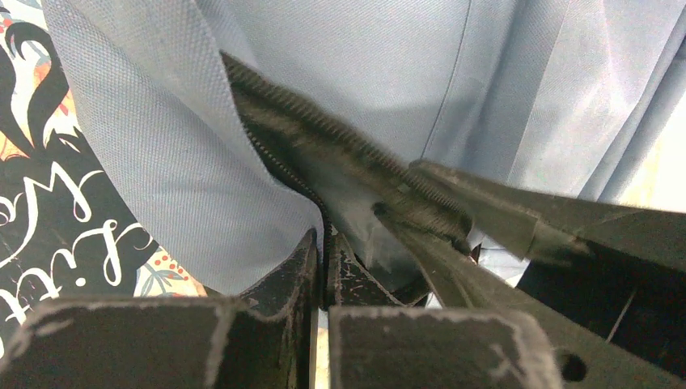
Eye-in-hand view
i need the depth for the surface at (408, 112)
(Unit: millimeters) Answer in JSON.
Answer:
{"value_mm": 207}
Give the depth of the surface at (116, 18) relative to the camera. (Unit: millimeters) Answer in JSON.
Answer:
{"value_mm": 111}
How much distance separates the camera from the surface at (291, 203), in millimeters? Answer in JSON.
Answer:
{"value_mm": 150}
I want to know how far the surface at (591, 247) is from the camera. (Unit: millimeters) Answer in JSON.
Answer:
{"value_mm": 111}
Could you estimate how much farther the surface at (214, 254) is from the camera than the surface at (623, 312), in millimeters? Answer in JSON.
Answer:
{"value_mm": 52}
the surface at (140, 138) further than 70 mm from cam
Answer in JSON.
Answer:
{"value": true}
